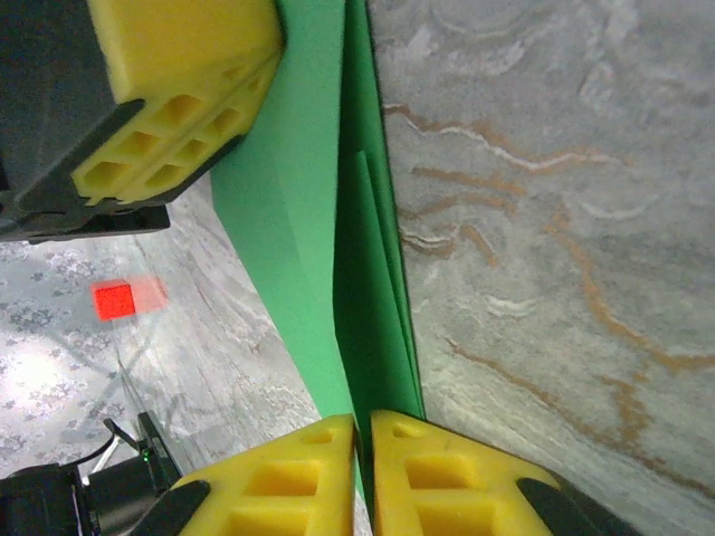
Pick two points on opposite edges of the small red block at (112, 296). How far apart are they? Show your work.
Actual size ≈ 3.5 cm
Edge pixels: (109, 281), (117, 317)
Size in the image = √((117 - 109)² + (317 - 281)²) = 37 px
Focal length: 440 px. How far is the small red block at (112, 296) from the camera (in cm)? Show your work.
Distance from the camera = focal length · actual size / size in the image = 440 · 3.5 / 37 = 41.6 cm
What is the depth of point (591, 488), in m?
0.062
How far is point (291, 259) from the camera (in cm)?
11.7
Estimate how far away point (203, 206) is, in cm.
18.2
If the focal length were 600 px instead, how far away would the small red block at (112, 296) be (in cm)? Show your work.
Distance from the camera = focal length · actual size / size in the image = 600 · 3.5 / 37 = 56.8 cm
